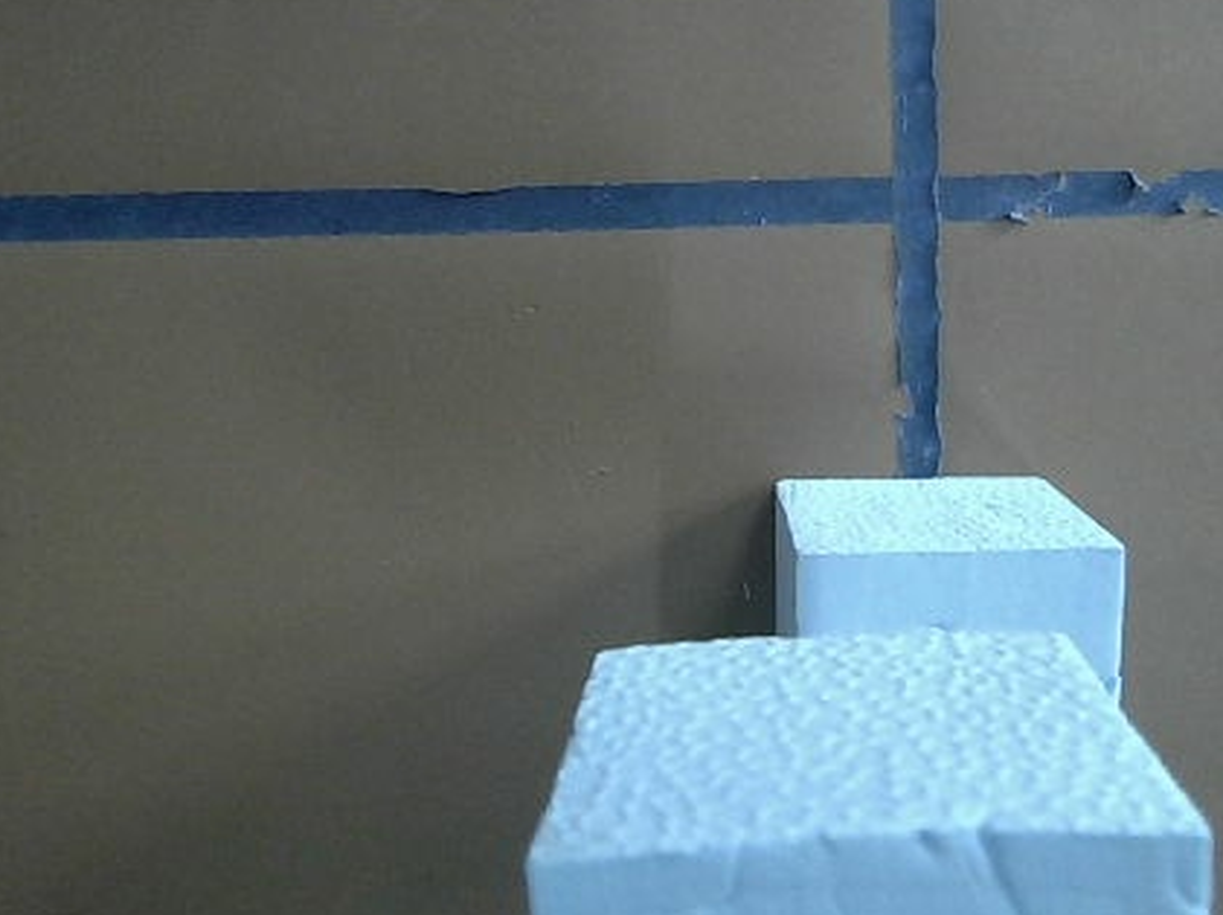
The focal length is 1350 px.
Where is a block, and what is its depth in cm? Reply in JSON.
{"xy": [904, 829], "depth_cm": 12.6}
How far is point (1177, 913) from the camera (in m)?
0.123
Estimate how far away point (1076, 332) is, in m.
0.296
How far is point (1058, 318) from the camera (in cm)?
29.6
